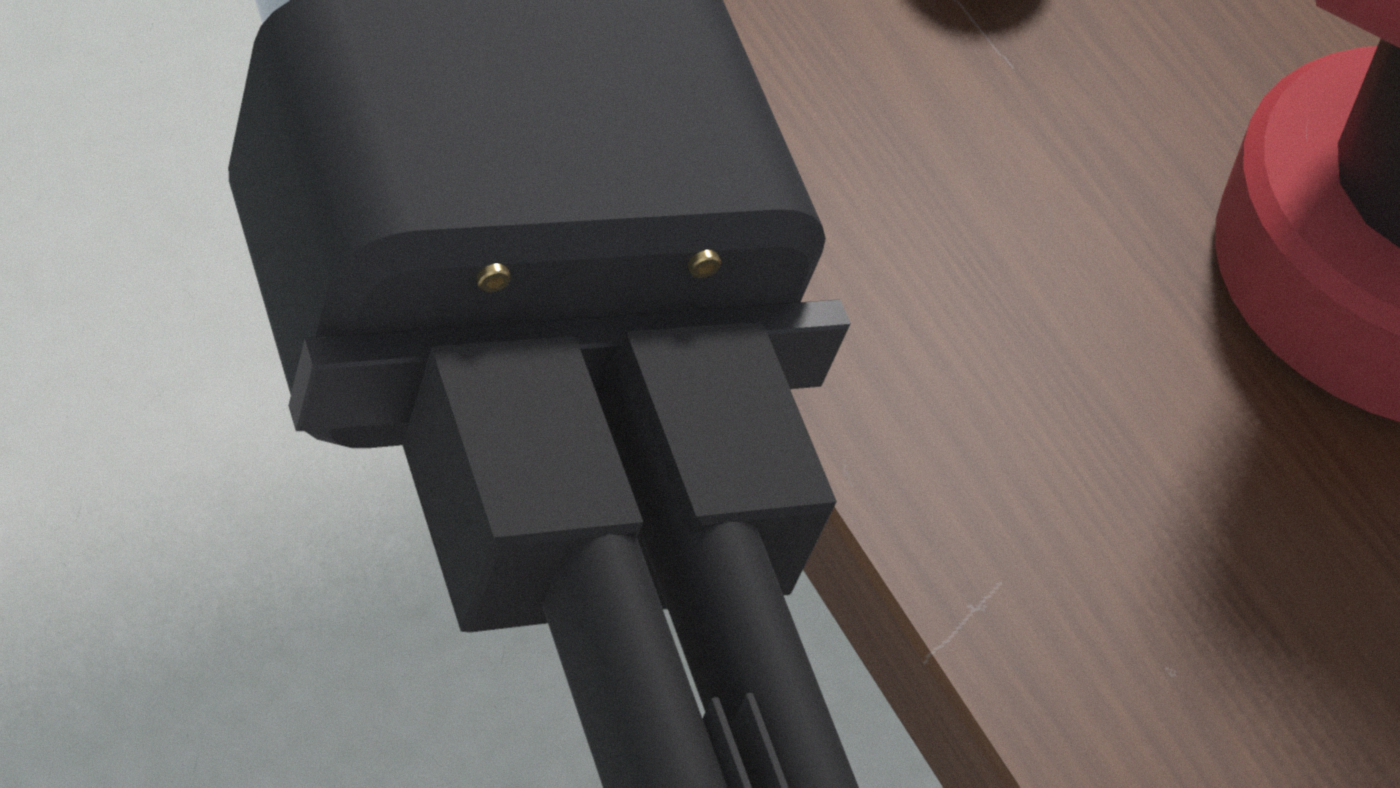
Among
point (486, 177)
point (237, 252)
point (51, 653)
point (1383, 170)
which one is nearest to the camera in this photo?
point (486, 177)

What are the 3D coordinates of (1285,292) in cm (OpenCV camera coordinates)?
(13.8, -2.4, 67.3)

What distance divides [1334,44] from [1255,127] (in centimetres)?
8.6

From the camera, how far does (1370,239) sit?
67.0 cm

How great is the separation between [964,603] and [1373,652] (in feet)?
0.304

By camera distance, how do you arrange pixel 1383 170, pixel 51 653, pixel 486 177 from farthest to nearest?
pixel 51 653
pixel 1383 170
pixel 486 177

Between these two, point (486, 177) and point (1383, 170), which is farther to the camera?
point (1383, 170)

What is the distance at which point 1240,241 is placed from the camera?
0.687 m

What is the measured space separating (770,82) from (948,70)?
0.048 m

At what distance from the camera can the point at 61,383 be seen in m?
1.829

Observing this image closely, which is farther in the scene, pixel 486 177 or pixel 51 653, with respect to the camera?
pixel 51 653

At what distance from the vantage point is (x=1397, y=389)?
668 mm

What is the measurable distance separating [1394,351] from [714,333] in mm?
276

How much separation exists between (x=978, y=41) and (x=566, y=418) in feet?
1.179

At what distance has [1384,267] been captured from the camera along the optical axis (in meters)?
0.664

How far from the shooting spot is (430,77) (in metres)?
0.434

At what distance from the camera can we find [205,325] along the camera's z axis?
6.150 feet

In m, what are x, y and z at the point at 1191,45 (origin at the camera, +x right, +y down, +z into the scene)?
(0.131, -0.093, 0.759)

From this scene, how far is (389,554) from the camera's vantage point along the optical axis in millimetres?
1774

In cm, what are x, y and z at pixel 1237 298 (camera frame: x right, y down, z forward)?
(13.1, -2.3, 69.3)

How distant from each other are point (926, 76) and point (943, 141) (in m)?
0.024

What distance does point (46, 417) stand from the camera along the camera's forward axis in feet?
5.939
